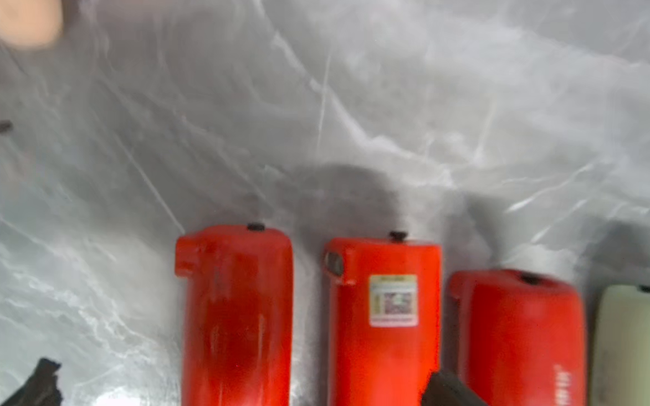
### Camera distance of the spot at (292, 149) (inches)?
Looks like 5.6 inches.

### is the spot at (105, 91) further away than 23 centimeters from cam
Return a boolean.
false

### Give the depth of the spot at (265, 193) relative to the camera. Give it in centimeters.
Looks like 14.1 centimeters.

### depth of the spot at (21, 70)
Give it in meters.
Its depth is about 0.112 meters.

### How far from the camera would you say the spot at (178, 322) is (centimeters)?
Maybe 13.6 centimeters.

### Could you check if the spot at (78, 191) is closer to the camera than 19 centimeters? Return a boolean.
true

